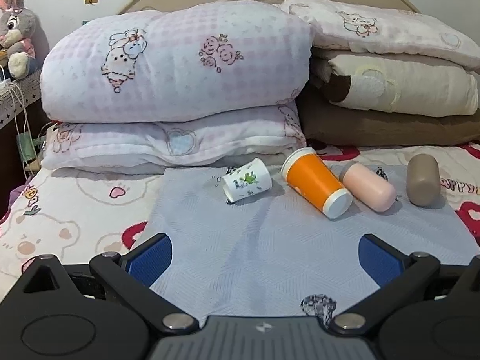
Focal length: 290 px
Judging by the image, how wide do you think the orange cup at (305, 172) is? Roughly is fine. I'd put it at 7 centimetres.
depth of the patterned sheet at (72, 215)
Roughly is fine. 52 centimetres from the camera.
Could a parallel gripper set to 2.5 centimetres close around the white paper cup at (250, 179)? No
